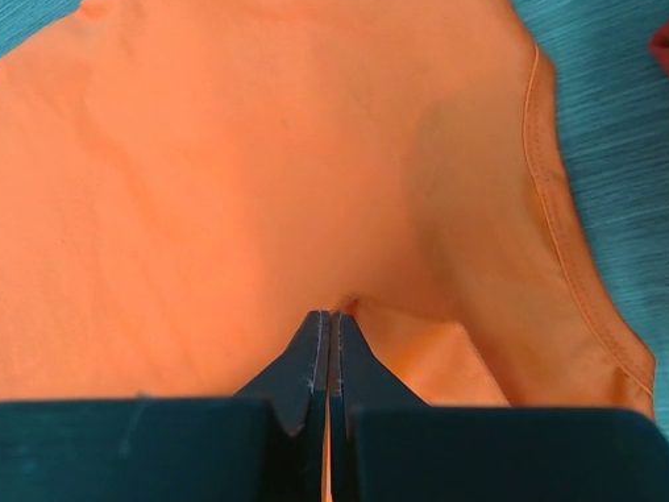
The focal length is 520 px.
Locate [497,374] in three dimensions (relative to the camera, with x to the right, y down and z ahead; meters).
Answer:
(0.081, 0.062, 0.255)

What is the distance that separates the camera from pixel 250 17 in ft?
0.932

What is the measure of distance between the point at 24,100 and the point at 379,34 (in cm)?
26.2

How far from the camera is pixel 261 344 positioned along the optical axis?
31.3cm

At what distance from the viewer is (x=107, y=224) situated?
348 mm

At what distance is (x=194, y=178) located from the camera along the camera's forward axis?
0.314m

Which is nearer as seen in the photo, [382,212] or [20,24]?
[382,212]

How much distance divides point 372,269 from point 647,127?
14.2cm

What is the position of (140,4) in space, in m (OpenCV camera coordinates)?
(-0.117, -0.148, 0.311)

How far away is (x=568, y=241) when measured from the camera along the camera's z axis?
9.25 inches

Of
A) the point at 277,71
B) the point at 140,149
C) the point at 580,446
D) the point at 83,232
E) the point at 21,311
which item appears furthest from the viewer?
the point at 21,311

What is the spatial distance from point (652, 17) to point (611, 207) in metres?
0.079

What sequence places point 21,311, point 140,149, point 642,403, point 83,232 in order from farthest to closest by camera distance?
point 21,311 → point 83,232 → point 140,149 → point 642,403

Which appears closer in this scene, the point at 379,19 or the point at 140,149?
the point at 379,19

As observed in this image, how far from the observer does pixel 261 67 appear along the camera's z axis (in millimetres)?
286

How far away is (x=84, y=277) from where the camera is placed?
0.365 m

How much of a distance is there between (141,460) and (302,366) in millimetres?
67

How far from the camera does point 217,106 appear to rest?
30.0 cm

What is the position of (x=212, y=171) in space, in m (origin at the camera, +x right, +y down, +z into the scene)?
(-0.072, -0.047, 0.308)

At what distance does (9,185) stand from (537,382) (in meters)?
0.381

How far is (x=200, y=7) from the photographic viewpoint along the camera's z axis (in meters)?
0.296

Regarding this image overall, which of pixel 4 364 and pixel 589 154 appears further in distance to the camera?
pixel 4 364
